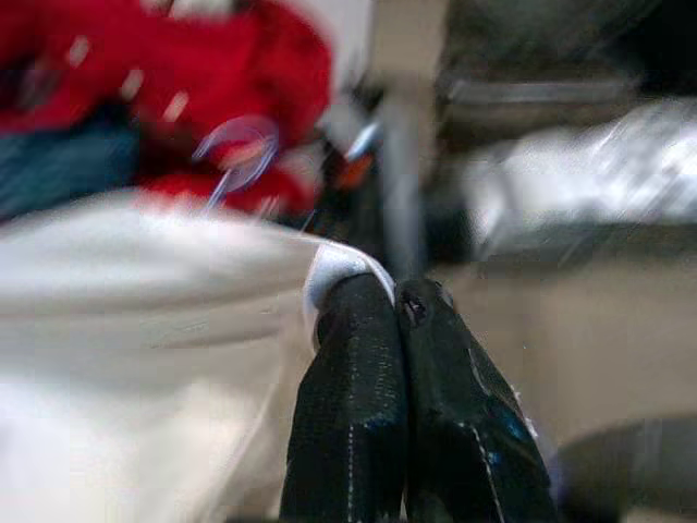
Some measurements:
[request] Compute the depth of point [320, 323] in camera coordinates. Measure in mm. Number only.
[reply] 81
[request] Compute the depth of point [132, 76] in camera coordinates. Measure in mm. Number only.
[reply] 317
[request] Compute the depth of point [96, 96] in camera coordinates. Measure in mm. Number only.
[reply] 316
[request] Compute the depth of point [111, 108] in camera coordinates. Measure in mm. Number only.
[reply] 326
[request] Compute the depth of point [367, 296] in camera coordinates. Measure in mm. Number only.
[reply] 81
[request] Compute the depth of point [118, 72] in camera coordinates. Measure in mm. Number only.
[reply] 315
